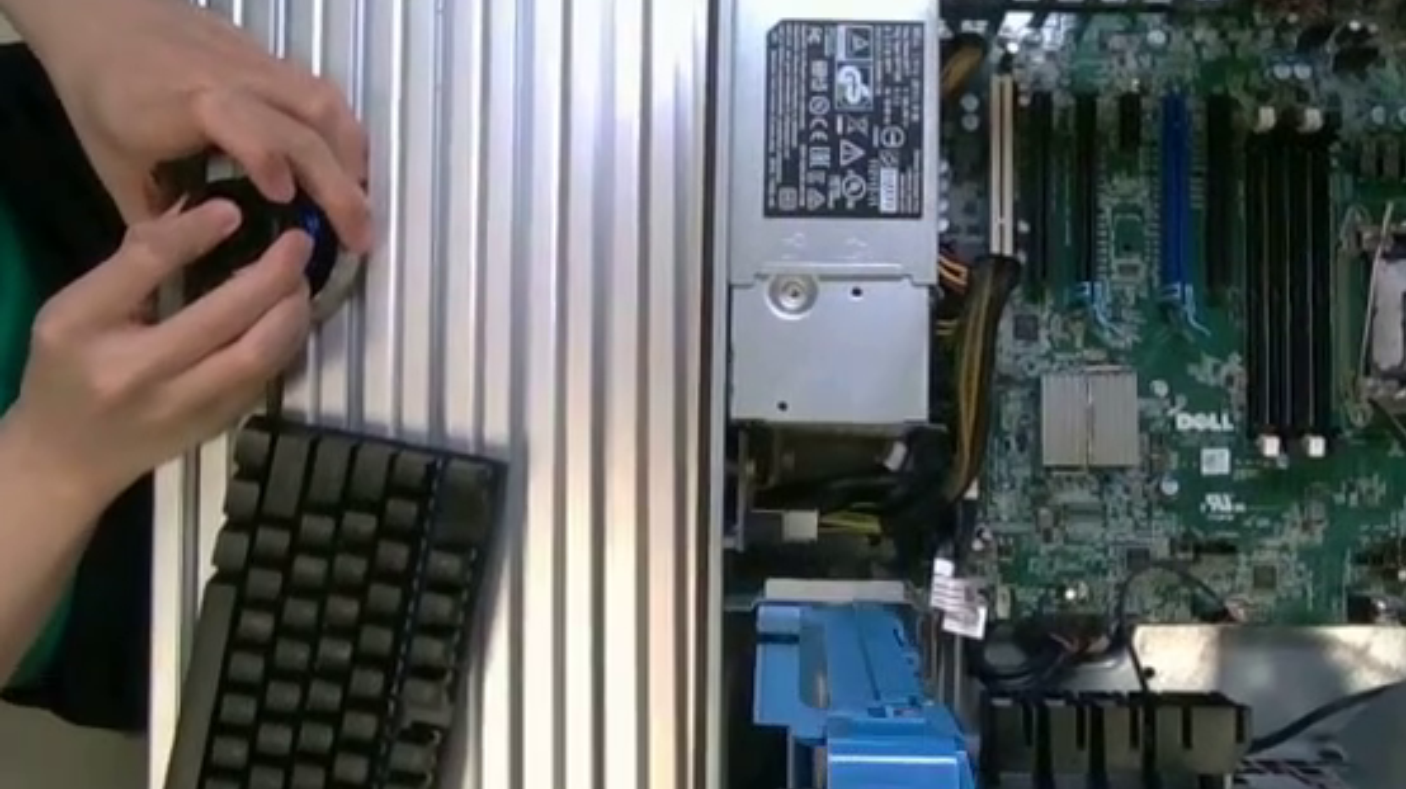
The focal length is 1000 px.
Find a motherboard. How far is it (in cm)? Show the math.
Position in the image: (1310, 227)
Opposite edges: (1284, 1), (1284, 622)
Size in the image = 622 - 1 = 621 px
Real size ≈ 28.7 cm
Distance from the camera = focal length × real size / size in the image = 1000 × 28.7 / 621 = 46.2 cm
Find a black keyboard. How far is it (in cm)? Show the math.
Position in the image: (341, 599)
Opposite edges: (181, 720), (434, 773)
Size in the image = √((434 - 181)² + (773 - 720)²) = 258 px
Real size ≈ 11.6 cm
Distance from the camera = focal length × real size / size in the image = 1000 × 11.6 / 258 = 45.0 cm
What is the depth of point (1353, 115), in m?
0.458
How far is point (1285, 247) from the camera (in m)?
0.455
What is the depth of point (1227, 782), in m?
0.376
